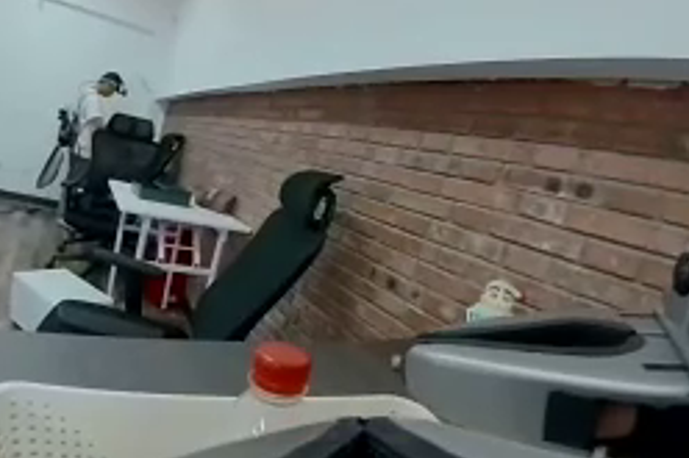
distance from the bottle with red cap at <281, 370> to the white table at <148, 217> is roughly 169.1 cm
